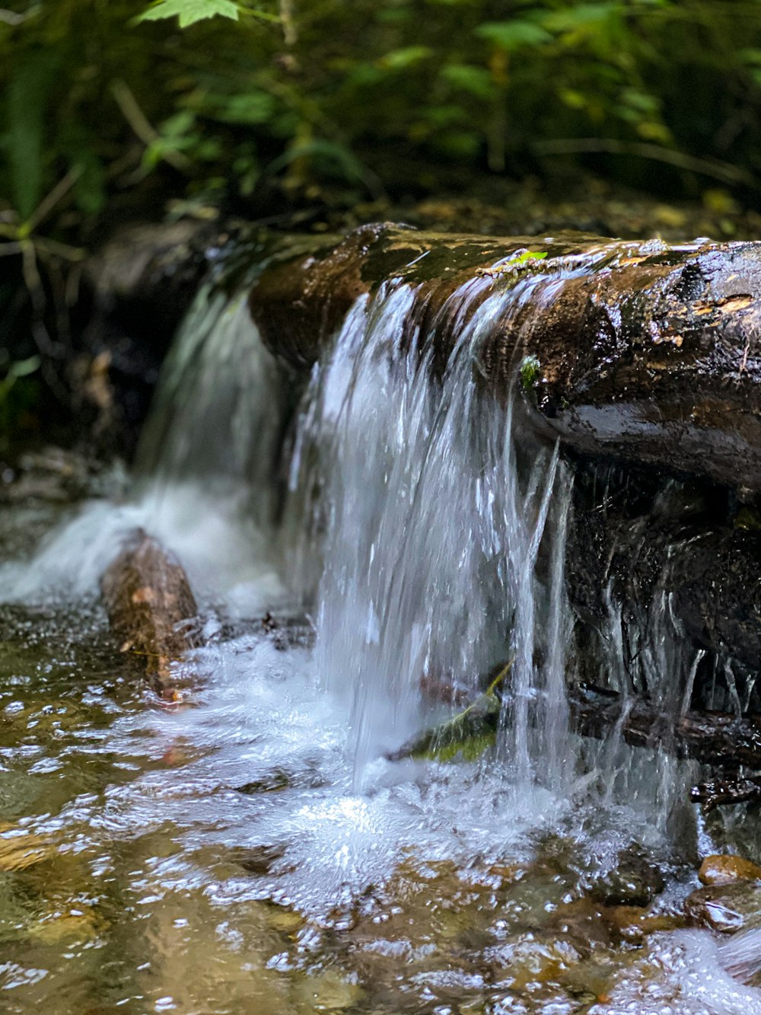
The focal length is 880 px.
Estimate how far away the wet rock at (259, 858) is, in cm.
219.7
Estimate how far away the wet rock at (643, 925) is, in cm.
203.7
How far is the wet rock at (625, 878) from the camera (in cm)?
215.8
